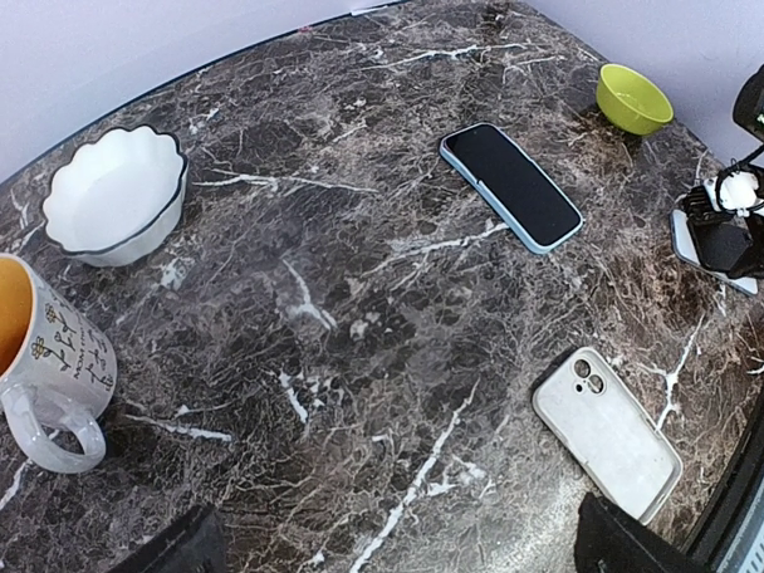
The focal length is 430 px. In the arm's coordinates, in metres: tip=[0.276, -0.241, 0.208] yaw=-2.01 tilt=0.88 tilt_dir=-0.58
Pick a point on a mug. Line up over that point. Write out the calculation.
Mug: pixel (57, 358)
Where the gripper would land: (354, 511)
Error right in the picture ≈ -0.180 m
Error up in the picture ≈ 0.067 m
Picture right, in the arm's axes = (cos(yaw), sin(yaw)) = (cos(-2.01), sin(-2.01)) = (-0.425, -0.905)
Picture up, in the arm's axes = (-sin(yaw), cos(yaw)) = (0.905, -0.425)
Move = error right × picture right + error up × picture up = -0.180 × (-0.425, -0.905) + 0.067 × (0.905, -0.425) = (0.137, 0.134) m
Target = tip + move = (0.276, -0.241) + (0.137, 0.134) = (0.413, -0.107) m
Distance to move = √(0.137² + 0.134²) = 0.192 m
Lined up before the move (within 0.02 m)? 0.192 ≥ 0.02, so no
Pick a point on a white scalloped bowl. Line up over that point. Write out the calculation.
White scalloped bowl: pixel (113, 204)
Where the gripper would land: (354, 511)
Error right in the picture ≈ -0.228 m
Error up in the picture ≈ 0.236 m
Picture right, in the arm's axes = (cos(yaw), sin(yaw)) = (cos(-2.01), sin(-2.01)) = (-0.425, -0.905)
Picture up, in the arm's axes = (-sin(yaw), cos(yaw)) = (0.905, -0.425)
Move = error right × picture right + error up × picture up = -0.228 × (-0.425, -0.905) + 0.236 × (0.905, -0.425) = (0.310, 0.106) m
Target = tip + move = (0.276, -0.241) + (0.310, 0.106) = (0.586, -0.135) m
Distance to move = √(0.310² + 0.106²) = 0.328 m
Lined up before the move (within 0.02 m)? 0.328 ≥ 0.02, so no
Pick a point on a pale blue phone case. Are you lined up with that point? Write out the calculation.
Pale blue phone case: pixel (445, 151)
Where the gripper would land: (354, 511)
Error right in the picture ≈ 0.079 m
Error up in the picture ≈ 0.314 m
Picture right, in the arm's axes = (cos(yaw), sin(yaw)) = (cos(-2.01), sin(-2.01)) = (-0.425, -0.905)
Picture up, in the arm's axes = (-sin(yaw), cos(yaw)) = (0.905, -0.425)
Move = error right × picture right + error up × picture up = 0.079 × (-0.425, -0.905) + 0.314 × (0.905, -0.425) = (0.251, -0.205) m
Target = tip + move = (0.276, -0.241) + (0.251, -0.205) = (0.527, -0.446) m
Distance to move = √(0.251² + (-0.205)²) = 0.324 m
Lined up (within 0.02 m)? 0.324 ≥ 0.02, so no
